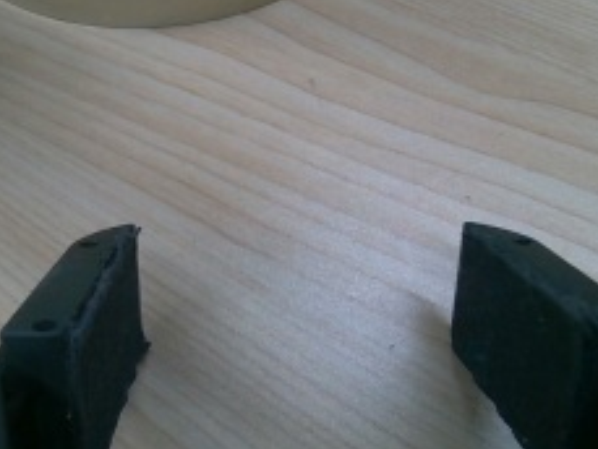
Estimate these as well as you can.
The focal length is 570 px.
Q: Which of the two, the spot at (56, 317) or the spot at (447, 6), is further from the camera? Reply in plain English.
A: The spot at (447, 6), I'd say.
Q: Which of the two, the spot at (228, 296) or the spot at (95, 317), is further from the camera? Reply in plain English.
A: The spot at (228, 296), I'd say.
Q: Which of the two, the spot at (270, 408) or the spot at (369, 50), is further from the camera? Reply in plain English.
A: The spot at (369, 50), I'd say.
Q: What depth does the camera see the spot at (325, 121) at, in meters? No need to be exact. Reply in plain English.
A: That's 0.14 m.
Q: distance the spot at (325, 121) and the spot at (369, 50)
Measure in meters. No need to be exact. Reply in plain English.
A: Roughly 0.03 m in a straight line.
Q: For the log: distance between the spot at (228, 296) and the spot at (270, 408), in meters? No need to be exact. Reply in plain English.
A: Straight line: 0.02 m.
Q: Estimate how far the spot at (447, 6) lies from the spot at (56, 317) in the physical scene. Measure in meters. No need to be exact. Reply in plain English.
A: It's about 0.14 m.
